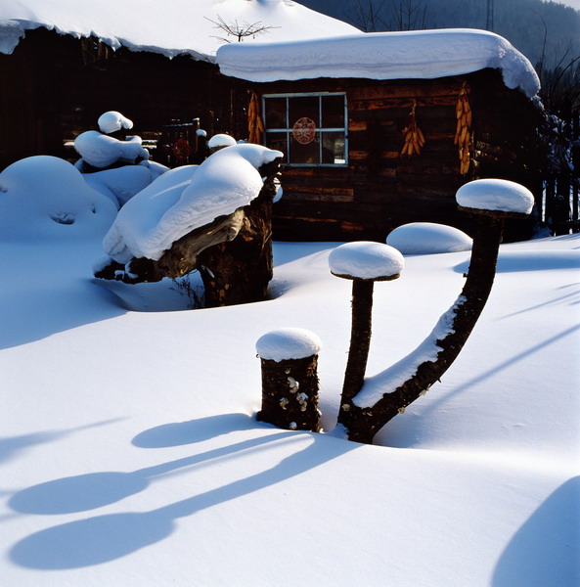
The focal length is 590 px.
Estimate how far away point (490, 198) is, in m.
2.244
